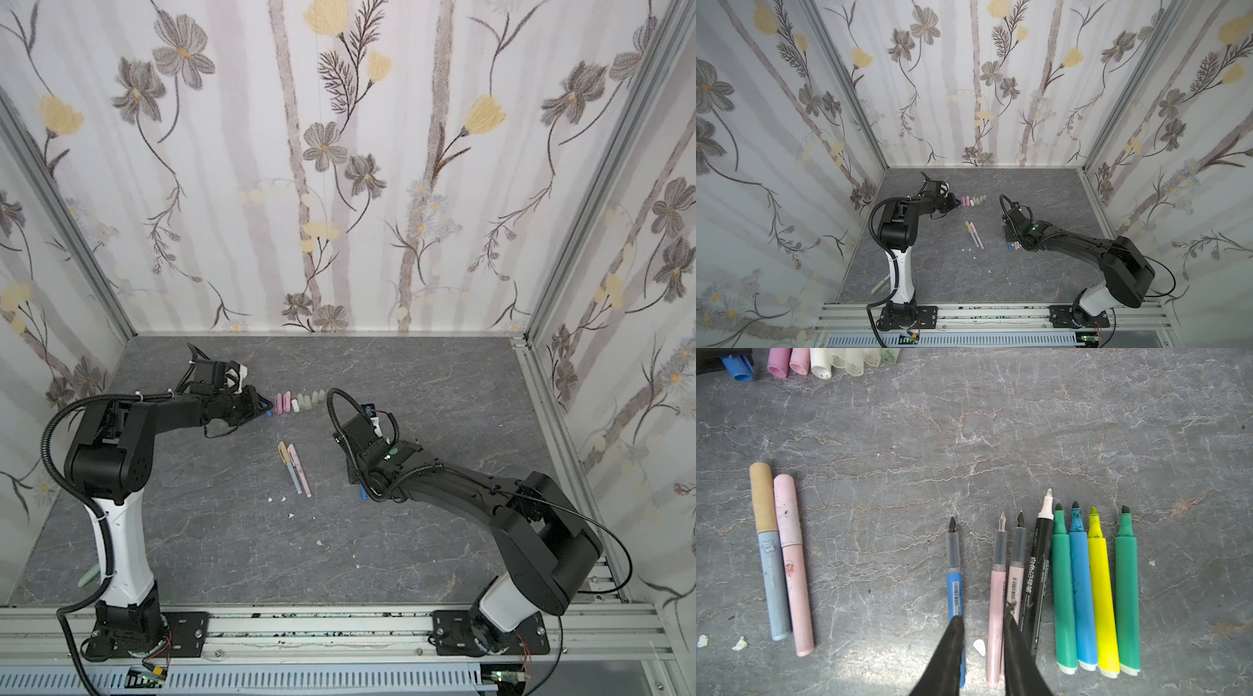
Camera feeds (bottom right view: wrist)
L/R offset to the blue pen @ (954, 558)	0.020 m left
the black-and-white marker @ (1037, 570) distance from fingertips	0.077 m
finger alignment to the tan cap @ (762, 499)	0.179 m left and 0.025 m up
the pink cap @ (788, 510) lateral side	left
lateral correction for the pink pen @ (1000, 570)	0.017 m right
